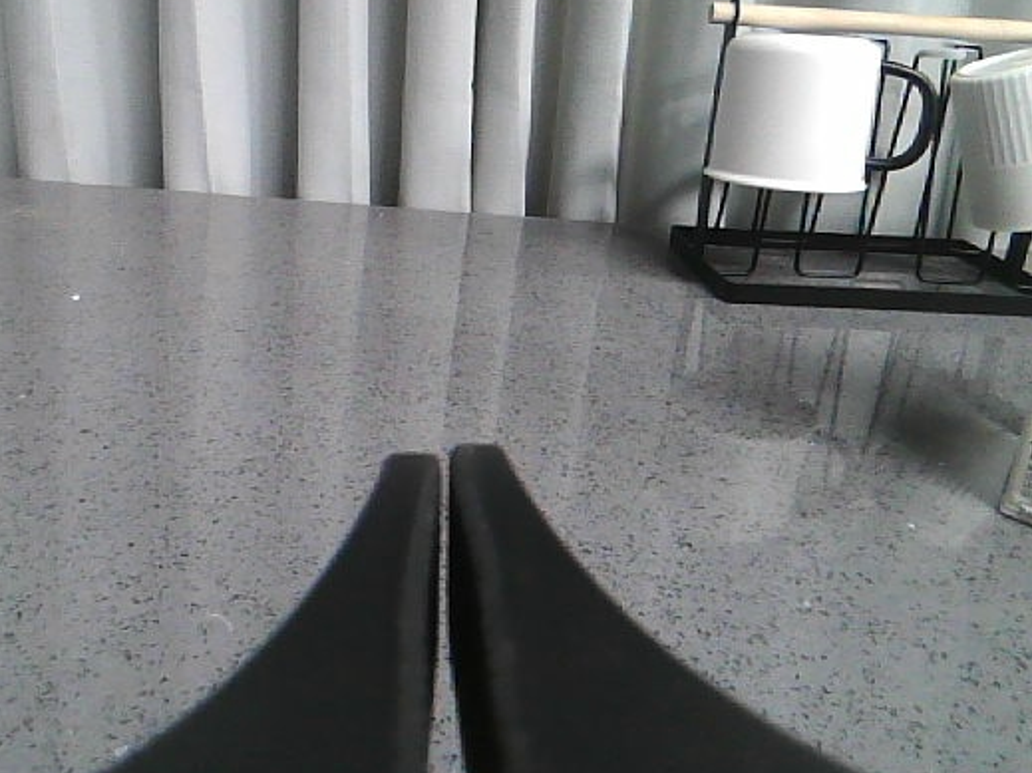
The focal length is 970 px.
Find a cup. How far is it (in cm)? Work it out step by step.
Location: (794, 120)
Edges: (816, 190), (826, 36)
Size in pixels = sqrt((826 - 816)^2 + (190 - 36)^2) = 154 px
Actual size ≈ 8.7 cm
Distance = focal length * actual size / size in pixels = 970 * 8.7 / 154 = 54.8 cm
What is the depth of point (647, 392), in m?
0.472
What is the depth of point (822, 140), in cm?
56.1
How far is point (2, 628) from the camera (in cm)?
28.5
